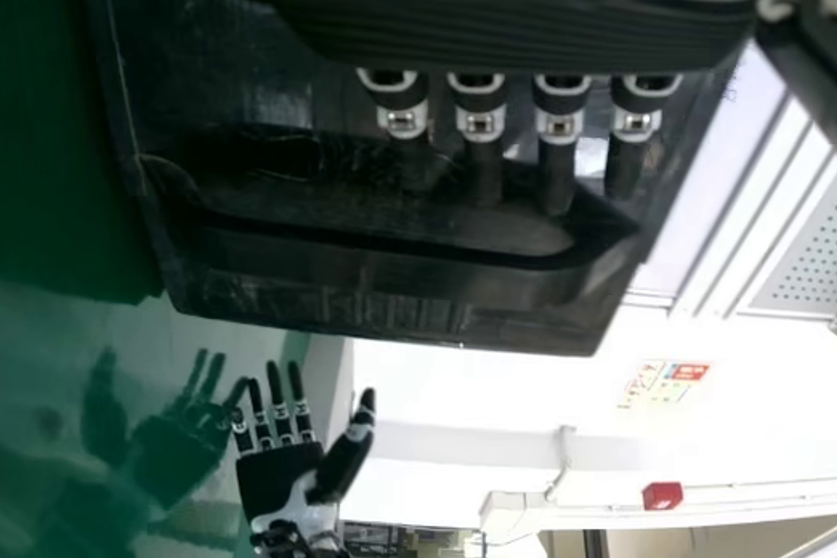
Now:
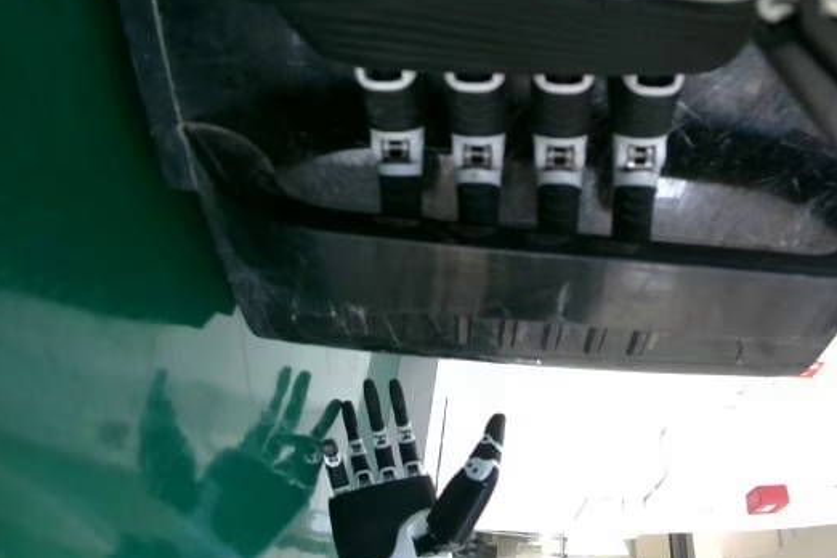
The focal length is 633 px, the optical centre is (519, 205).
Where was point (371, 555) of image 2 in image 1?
[269, 503]
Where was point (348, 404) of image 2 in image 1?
[254, 381]
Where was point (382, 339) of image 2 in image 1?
[265, 317]
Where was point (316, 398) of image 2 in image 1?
[228, 375]
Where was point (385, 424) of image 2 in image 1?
[284, 399]
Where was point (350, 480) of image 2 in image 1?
[254, 444]
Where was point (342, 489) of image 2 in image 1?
[247, 452]
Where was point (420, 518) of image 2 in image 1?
[311, 475]
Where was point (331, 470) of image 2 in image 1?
[238, 436]
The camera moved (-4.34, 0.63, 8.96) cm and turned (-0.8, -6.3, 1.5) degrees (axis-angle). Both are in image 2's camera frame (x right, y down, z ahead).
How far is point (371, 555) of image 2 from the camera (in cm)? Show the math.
In image 1: (269, 503)
Lens distortion: too large to triangulate
Depth ≈ 33.9 cm
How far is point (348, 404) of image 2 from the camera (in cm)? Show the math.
In image 1: (254, 381)
Lens distortion: too large to triangulate
Depth ≈ 45.2 cm
